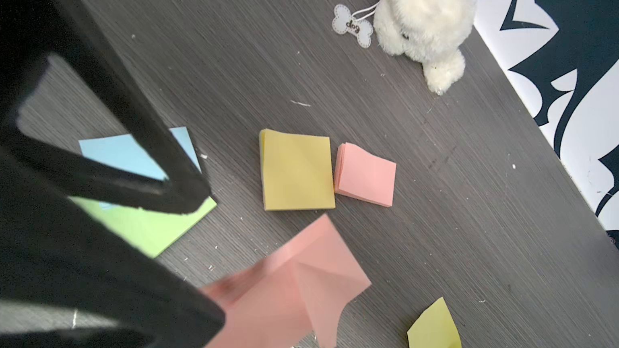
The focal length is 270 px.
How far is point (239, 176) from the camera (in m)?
0.267
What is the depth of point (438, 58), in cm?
32.7
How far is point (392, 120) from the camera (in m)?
0.348
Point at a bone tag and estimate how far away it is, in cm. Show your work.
Pixel: (346, 23)
Edge pixels: (334, 15), (370, 36)
Apparent span = sqrt((370 - 334)^2 + (36 - 15)^2) = 42 px
Physical span: about 5.0 cm
Distance from the camera = focal length * physical span / apparent span = 270 * 5.0 / 42 = 32.1 cm
